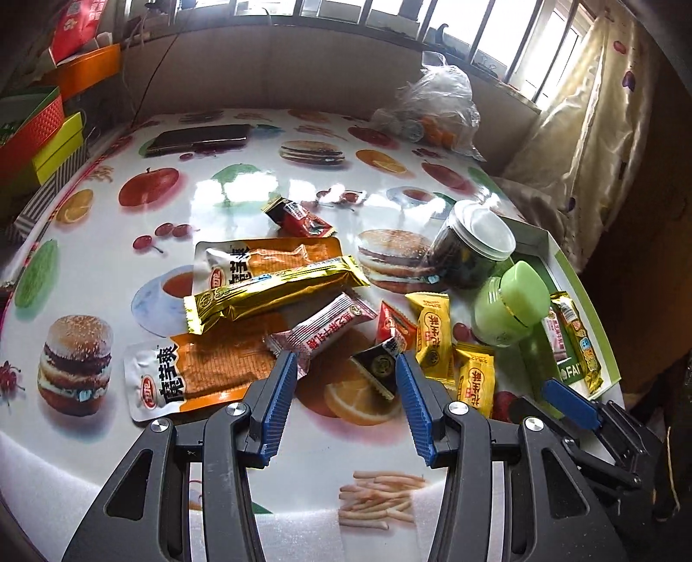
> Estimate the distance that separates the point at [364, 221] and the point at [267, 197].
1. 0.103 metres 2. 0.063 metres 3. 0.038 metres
1
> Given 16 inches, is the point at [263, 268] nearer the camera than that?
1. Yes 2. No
1
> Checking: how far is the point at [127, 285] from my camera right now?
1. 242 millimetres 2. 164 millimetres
2
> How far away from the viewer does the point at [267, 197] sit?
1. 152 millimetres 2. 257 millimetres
2
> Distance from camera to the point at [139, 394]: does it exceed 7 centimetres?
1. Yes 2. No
1
